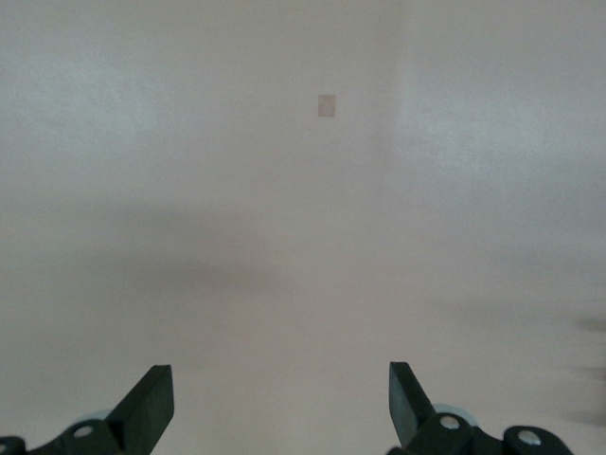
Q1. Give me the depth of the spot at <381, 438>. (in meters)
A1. 0.589 m

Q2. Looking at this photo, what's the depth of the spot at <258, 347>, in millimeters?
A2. 569 mm

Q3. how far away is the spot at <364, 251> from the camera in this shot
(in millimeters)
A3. 539 mm

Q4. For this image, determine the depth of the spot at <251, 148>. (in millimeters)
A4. 519 mm

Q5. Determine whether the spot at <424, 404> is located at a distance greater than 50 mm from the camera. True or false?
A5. True

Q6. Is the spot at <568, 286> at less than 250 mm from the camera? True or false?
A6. False

